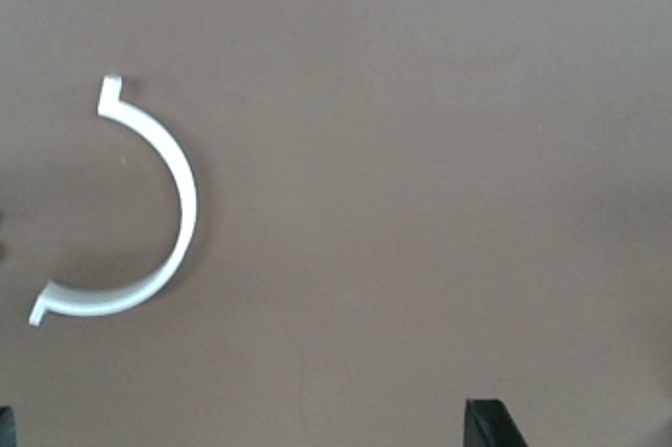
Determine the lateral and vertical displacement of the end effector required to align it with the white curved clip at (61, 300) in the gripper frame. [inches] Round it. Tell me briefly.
Move 6 inches to the left and 4 inches down.
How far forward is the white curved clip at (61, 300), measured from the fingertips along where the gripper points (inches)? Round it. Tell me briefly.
16 inches in the pointing direction.
